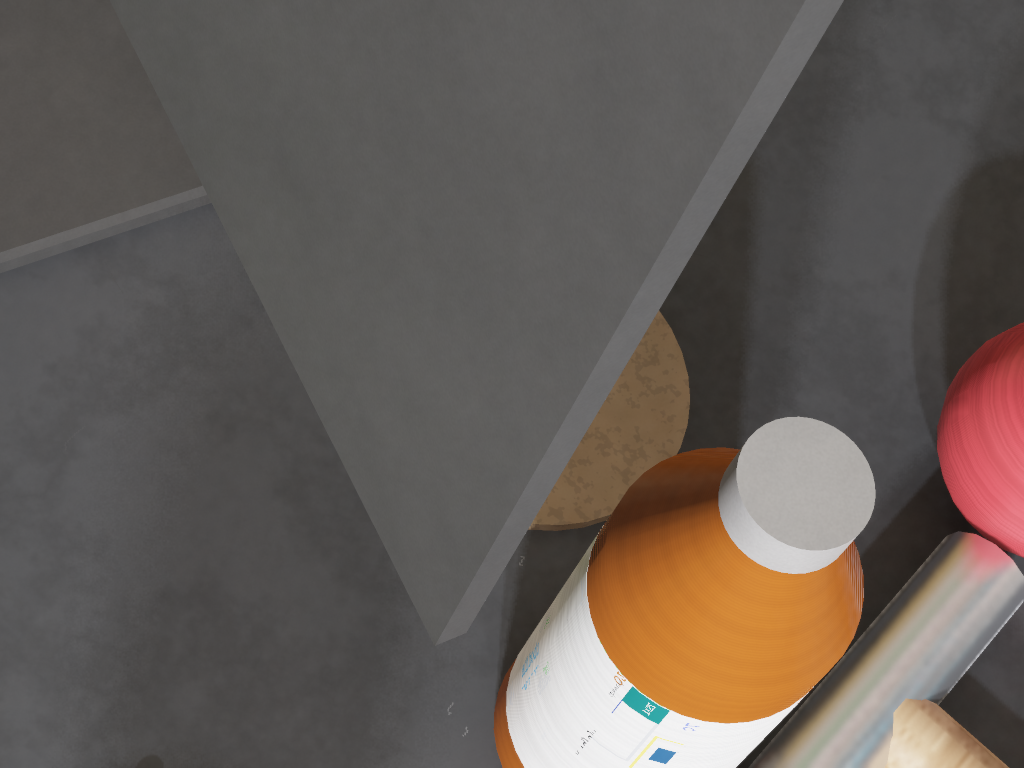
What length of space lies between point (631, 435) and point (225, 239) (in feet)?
0.402

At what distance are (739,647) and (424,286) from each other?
111mm

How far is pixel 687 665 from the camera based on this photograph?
586 mm

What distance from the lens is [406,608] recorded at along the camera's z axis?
0.705m

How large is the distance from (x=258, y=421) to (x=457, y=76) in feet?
0.821

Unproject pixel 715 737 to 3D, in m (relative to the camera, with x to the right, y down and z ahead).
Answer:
(0.046, 0.080, 0.613)

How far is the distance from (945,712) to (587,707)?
0.123m

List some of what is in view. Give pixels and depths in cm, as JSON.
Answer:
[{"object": "bottle", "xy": [697, 609], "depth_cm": 57.9}]

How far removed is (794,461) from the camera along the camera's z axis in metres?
0.561

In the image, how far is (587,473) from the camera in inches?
28.71

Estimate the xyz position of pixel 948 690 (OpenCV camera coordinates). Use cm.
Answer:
(11.4, 8.0, 71.2)

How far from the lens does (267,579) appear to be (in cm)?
70.0

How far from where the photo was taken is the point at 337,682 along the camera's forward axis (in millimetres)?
692

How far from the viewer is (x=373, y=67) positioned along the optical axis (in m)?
0.518

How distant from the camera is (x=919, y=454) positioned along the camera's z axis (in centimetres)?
75.9

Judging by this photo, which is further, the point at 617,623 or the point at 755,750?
the point at 755,750

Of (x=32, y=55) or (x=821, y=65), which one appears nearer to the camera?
(x=32, y=55)

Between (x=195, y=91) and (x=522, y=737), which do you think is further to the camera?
(x=522, y=737)
